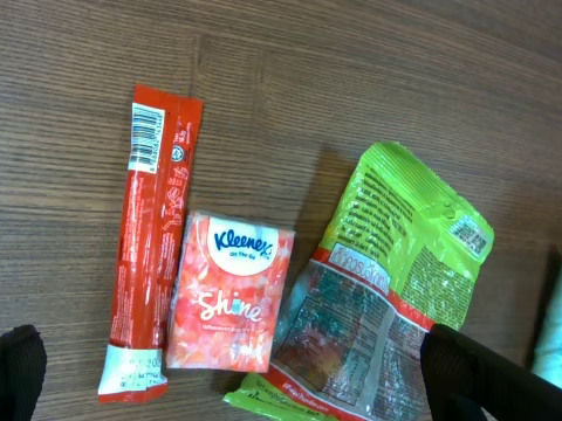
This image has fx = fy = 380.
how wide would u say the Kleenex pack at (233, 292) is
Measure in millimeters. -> Just about 52 mm.
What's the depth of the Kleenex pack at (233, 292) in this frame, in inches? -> Its depth is about 7.1 in.
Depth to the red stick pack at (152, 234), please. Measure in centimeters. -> It's about 18.3 cm away.
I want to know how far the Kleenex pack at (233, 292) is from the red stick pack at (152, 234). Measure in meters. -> It comes to 0.048 m.
